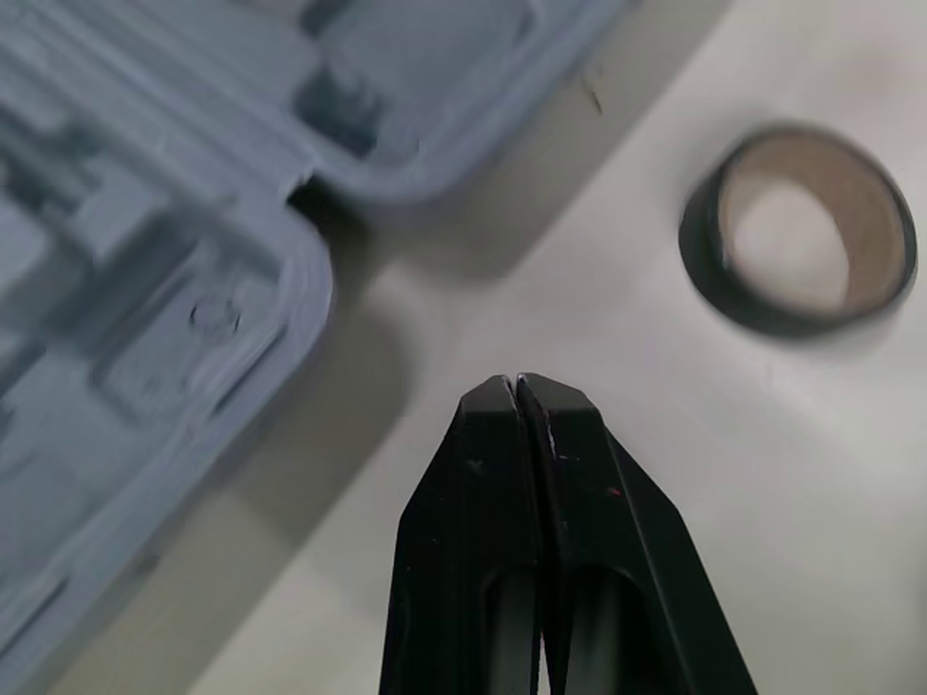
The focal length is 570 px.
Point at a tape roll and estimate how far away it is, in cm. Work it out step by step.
Pixel: (800, 233)
Edge pixels: (722, 162), (875, 315)
Size in pixels = sqrt((875 - 722)^2 + (315 - 162)^2) = 216 px
True size: about 4.2 cm
Depth = focal length * true size / size in pixels = 570 * 4.2 / 216 = 11.1 cm
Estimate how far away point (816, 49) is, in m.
0.124
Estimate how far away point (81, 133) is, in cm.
9.1
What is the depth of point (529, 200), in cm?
11.0
